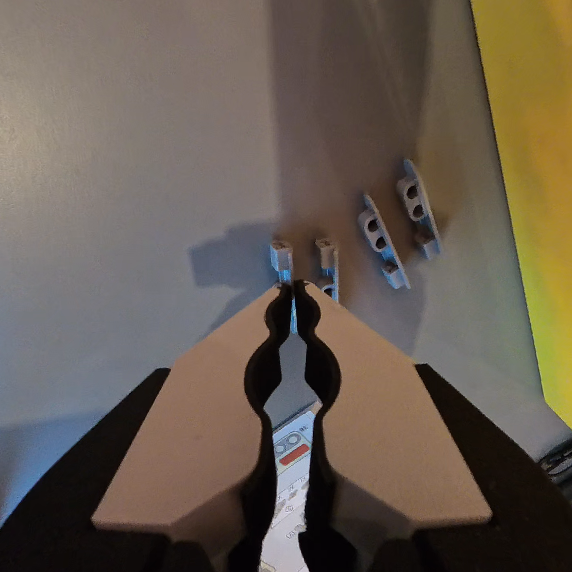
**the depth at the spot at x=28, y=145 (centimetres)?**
12.6

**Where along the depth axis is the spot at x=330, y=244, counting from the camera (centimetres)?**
15.5

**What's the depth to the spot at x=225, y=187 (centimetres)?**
14.4

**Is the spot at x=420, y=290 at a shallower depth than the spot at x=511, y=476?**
no

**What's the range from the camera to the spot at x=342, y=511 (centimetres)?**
6.7

